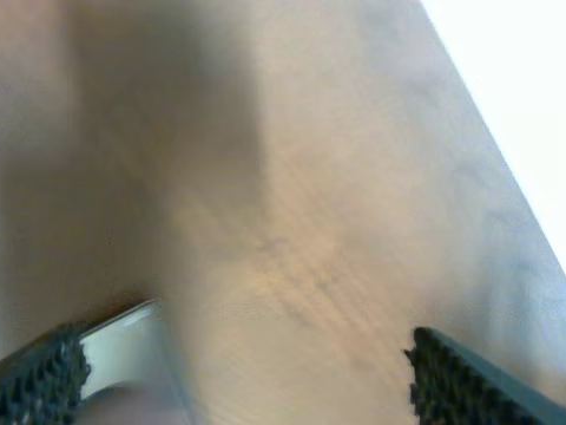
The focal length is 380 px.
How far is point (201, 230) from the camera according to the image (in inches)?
8.18

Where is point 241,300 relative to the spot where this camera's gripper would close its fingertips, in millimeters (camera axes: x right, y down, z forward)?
(-18, 18, 131)

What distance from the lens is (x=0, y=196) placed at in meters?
0.147

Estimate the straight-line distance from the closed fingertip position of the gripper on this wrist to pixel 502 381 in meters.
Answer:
0.052

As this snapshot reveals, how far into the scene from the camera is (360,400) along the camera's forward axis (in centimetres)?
30.2

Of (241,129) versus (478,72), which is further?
(478,72)

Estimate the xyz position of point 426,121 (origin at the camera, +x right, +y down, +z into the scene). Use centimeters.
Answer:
(13.0, -8.3, 35.7)

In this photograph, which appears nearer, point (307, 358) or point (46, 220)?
point (46, 220)

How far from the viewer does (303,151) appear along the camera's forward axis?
0.844 ft

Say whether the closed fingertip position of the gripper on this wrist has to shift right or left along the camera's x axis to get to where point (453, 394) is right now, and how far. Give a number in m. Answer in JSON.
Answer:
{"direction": "right", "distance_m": 0.040}

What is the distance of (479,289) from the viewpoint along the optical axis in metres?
0.437

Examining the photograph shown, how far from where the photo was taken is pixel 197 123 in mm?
205

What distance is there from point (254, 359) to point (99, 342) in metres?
0.095

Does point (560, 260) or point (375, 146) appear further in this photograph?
point (560, 260)

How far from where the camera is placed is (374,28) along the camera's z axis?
0.999 ft

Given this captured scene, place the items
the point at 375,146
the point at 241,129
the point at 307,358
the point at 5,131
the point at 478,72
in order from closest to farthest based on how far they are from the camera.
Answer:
the point at 5,131, the point at 241,129, the point at 307,358, the point at 375,146, the point at 478,72

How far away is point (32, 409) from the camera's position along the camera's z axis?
0.221ft

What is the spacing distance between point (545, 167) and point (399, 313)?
1.122 feet

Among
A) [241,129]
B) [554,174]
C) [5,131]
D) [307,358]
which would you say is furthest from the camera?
[554,174]

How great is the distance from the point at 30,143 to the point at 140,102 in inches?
2.12

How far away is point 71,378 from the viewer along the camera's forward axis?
0.081 metres

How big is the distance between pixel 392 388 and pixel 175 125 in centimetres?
28.0

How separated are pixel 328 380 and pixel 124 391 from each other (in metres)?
0.150

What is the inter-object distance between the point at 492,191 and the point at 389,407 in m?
0.272

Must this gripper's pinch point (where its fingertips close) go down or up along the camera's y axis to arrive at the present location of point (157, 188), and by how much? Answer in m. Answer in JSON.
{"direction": "up", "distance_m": 0.046}

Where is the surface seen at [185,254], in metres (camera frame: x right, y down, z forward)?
(-0.052, 0.022, 0.202)

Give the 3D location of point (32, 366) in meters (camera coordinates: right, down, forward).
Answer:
(-0.048, 0.030, 0.070)
